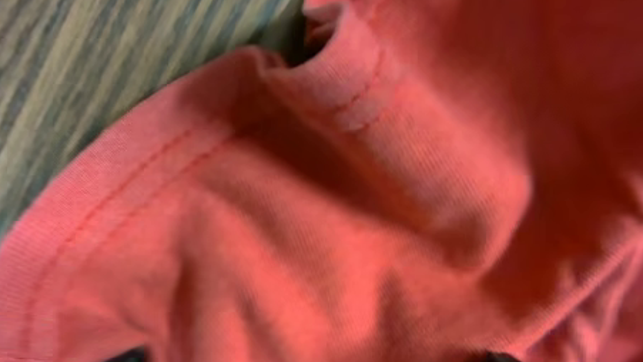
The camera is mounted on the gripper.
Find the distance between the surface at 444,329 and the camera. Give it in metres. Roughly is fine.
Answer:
0.10 meters
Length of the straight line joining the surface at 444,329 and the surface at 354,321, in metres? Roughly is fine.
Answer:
0.02 meters
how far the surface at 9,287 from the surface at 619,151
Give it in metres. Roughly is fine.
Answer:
0.13 meters
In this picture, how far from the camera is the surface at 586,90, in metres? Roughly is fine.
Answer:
0.10 meters
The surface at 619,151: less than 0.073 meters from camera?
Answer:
No
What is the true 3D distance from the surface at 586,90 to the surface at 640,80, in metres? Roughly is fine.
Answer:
0.01 meters
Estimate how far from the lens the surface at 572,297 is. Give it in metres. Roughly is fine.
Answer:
0.10 meters
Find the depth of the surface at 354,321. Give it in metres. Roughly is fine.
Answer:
0.10 meters
